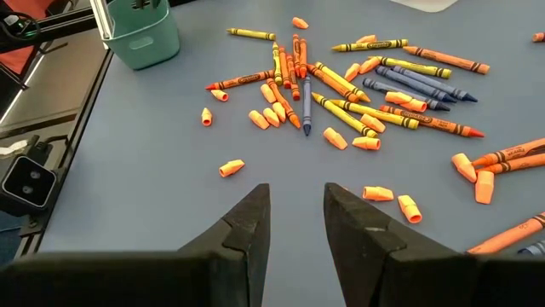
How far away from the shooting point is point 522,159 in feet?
0.721

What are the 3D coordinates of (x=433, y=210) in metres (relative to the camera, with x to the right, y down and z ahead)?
(0.128, 0.045, 0.217)

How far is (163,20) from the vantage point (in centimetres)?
39.4

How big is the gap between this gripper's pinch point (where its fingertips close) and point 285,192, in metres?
0.146

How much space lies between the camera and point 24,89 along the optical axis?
7.753 ft

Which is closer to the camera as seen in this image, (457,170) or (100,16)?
(457,170)

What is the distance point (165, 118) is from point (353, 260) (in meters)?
0.326

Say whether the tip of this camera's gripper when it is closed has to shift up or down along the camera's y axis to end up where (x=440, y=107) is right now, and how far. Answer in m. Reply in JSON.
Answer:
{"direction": "up", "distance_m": 0.064}

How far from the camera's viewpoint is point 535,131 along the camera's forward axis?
24.0cm

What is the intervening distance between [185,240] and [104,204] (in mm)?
110

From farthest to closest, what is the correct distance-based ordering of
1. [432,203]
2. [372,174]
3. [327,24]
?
[327,24]
[372,174]
[432,203]

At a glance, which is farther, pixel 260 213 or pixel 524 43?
pixel 524 43

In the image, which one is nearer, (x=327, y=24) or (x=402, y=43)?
(x=402, y=43)

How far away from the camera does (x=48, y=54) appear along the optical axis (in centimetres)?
271.5

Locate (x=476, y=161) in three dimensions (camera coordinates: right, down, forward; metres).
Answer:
(0.167, 0.007, 0.223)

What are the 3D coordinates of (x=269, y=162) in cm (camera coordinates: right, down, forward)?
(-0.2, 1.0, 27.7)

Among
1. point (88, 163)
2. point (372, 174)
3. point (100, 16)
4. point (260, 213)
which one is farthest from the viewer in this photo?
point (100, 16)

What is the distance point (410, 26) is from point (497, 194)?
0.830 ft

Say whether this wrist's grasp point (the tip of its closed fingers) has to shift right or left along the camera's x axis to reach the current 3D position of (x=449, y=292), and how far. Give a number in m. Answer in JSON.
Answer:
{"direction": "right", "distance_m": 0.018}

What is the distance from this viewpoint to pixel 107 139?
350mm

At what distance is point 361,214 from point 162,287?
0.058m

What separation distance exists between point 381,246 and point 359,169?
7.78 inches

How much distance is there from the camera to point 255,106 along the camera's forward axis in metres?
0.332

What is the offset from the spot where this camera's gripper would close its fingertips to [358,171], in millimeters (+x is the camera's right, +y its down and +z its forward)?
(68, -1, 142)

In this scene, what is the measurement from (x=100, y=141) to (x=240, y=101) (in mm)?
187

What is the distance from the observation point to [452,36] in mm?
339

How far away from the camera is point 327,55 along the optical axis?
0.365m
